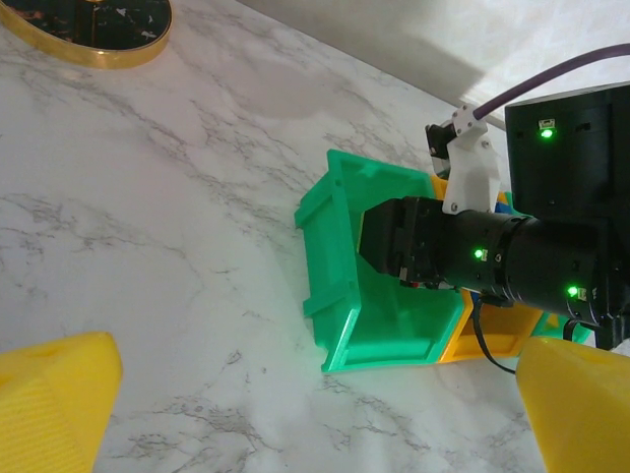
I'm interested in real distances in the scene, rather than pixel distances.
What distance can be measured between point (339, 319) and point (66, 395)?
241mm

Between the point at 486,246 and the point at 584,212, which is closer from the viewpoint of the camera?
the point at 584,212

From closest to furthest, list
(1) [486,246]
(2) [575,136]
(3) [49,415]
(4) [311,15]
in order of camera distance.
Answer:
(3) [49,415], (2) [575,136], (1) [486,246], (4) [311,15]

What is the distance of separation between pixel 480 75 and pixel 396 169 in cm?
37.3

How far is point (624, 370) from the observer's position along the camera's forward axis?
74 millimetres

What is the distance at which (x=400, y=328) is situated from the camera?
0.399m

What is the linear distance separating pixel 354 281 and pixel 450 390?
0.196 metres

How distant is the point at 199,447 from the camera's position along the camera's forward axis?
277 millimetres

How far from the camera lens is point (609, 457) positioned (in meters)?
0.068

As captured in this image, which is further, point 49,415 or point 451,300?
point 451,300

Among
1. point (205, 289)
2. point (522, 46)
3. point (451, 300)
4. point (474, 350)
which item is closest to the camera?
point (205, 289)

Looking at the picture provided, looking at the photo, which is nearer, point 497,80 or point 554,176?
point 554,176

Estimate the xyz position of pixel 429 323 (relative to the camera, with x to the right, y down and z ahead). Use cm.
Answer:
(10.6, 8.1, 37.0)

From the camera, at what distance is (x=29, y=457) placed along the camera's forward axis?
0.069 metres

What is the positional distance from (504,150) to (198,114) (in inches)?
20.64

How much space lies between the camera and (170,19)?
39.4 cm

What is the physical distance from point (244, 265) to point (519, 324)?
11.61 inches

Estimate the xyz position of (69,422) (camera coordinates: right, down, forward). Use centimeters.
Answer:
(-4.9, 3.7, 7.9)

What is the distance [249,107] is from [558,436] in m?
0.408

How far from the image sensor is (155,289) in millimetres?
305

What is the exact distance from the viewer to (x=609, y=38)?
1.887 feet

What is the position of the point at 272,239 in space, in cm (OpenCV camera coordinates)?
(-4.0, 0.3, 37.4)

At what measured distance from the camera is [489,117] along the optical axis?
70.5 centimetres
